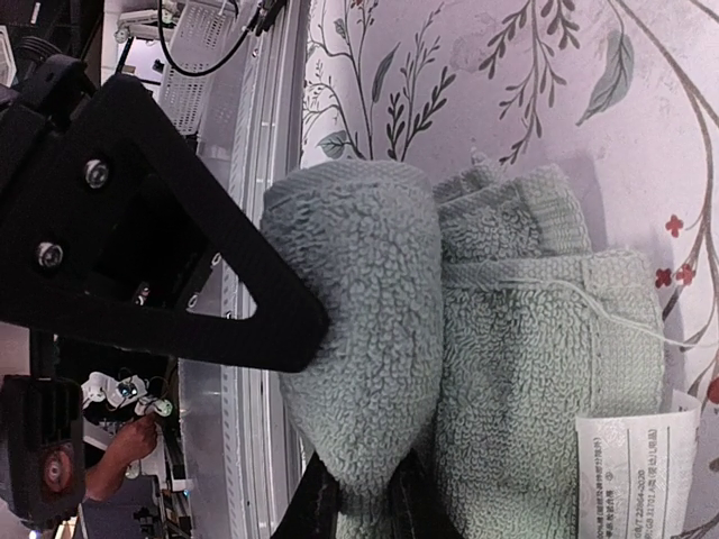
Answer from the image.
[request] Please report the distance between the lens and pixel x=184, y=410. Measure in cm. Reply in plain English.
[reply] Somewhere near 56.9cm.
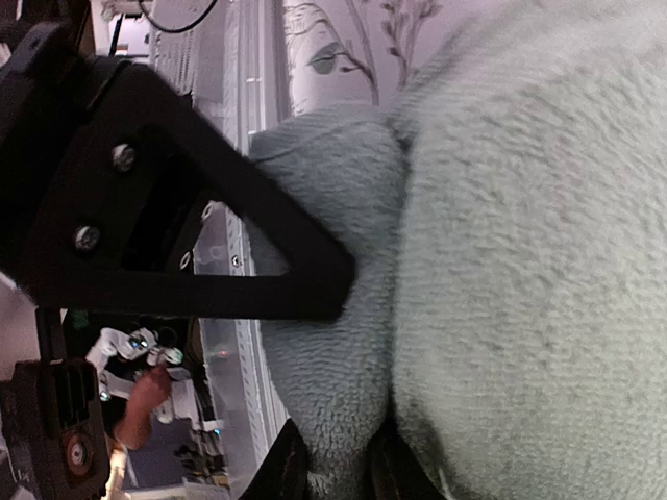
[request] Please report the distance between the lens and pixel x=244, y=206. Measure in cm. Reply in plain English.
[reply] Somewhere near 8.0cm.
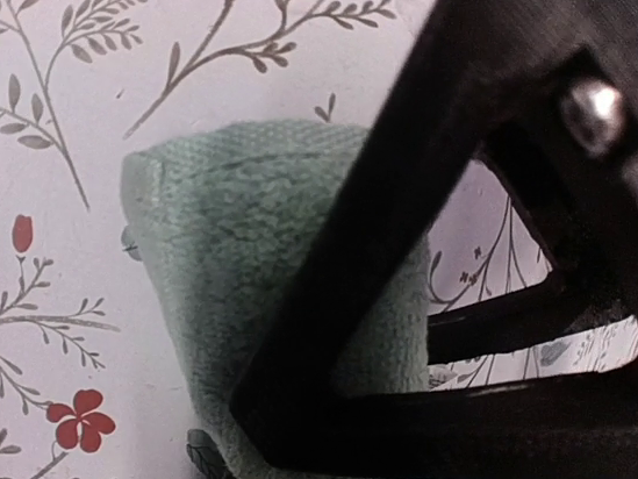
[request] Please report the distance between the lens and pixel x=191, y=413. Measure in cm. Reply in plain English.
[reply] Somewhere near 9.3cm.
